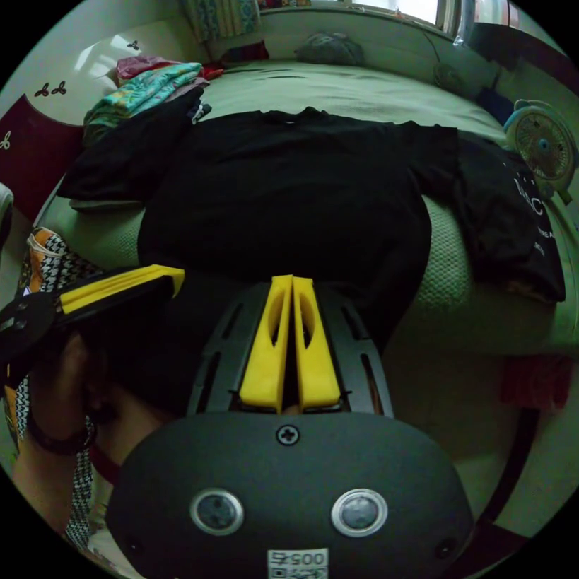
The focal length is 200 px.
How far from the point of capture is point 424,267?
246 mm

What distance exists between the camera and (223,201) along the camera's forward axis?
0.326 metres

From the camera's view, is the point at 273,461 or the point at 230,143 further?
the point at 230,143

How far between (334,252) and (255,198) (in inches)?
6.60

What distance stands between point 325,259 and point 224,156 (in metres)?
0.331

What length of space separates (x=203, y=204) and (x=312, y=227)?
0.212 meters

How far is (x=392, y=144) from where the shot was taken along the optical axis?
1.087ft

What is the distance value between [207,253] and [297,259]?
151 millimetres

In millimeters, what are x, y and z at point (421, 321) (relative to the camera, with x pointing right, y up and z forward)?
(198, -48, 255)

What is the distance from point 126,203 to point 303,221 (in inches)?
17.16

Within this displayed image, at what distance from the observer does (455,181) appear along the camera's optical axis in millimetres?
261

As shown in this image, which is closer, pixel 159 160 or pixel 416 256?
pixel 416 256

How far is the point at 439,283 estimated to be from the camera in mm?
246

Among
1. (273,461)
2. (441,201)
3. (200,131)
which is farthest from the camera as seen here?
(200,131)

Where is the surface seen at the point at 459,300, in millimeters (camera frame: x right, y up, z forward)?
(262, -19, 238)

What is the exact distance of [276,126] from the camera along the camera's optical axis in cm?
37.9

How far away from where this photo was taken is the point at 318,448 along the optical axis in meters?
0.043

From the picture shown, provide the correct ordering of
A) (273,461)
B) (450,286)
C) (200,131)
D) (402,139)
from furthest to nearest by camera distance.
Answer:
(200,131)
(402,139)
(450,286)
(273,461)

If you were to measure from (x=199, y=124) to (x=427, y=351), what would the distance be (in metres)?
0.792

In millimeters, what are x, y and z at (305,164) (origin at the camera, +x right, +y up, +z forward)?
(30, 238, 332)

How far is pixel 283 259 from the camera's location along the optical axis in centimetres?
28.8

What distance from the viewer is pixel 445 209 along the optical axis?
0.278m

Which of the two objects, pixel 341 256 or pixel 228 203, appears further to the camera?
pixel 228 203
